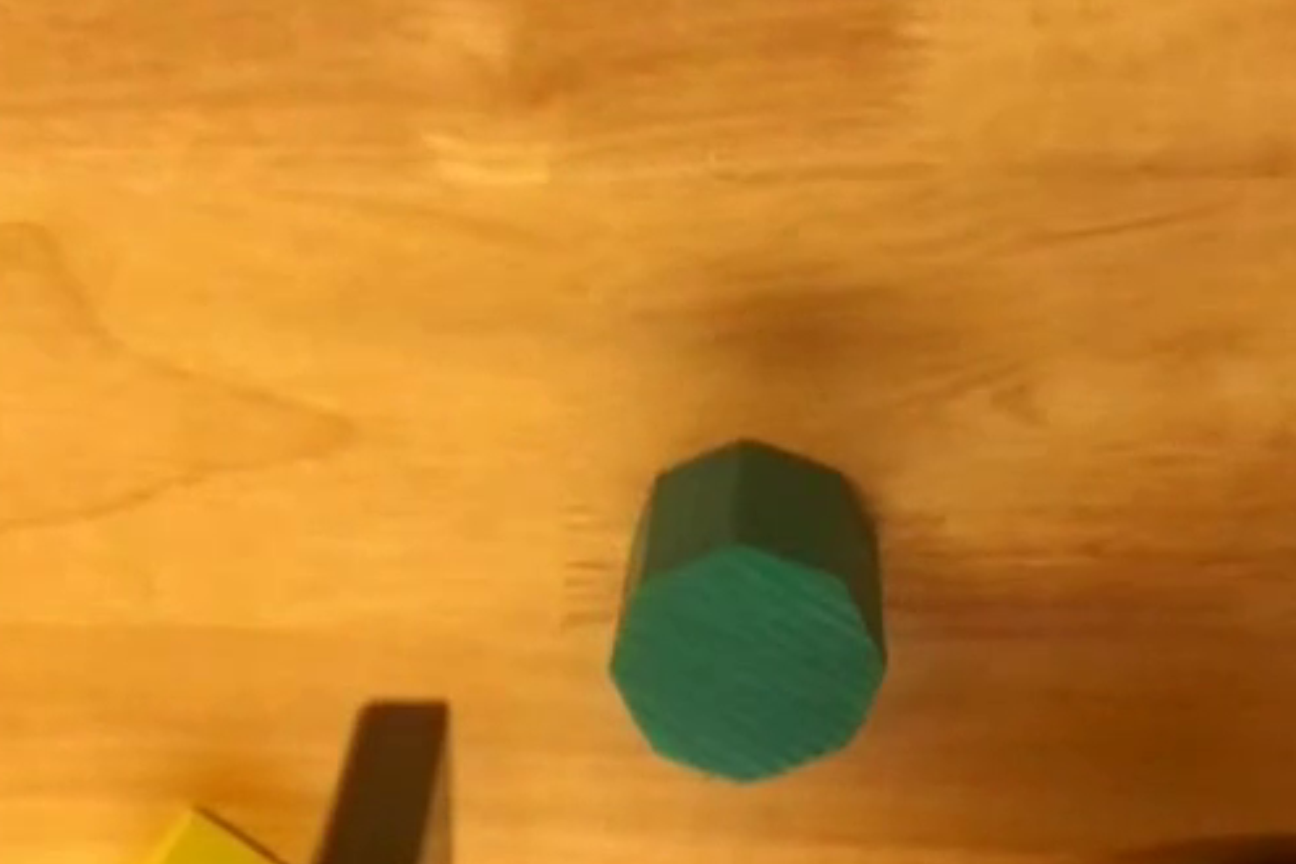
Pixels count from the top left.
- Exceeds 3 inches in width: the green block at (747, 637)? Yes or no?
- No
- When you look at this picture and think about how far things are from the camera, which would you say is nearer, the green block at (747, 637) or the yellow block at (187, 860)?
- The green block
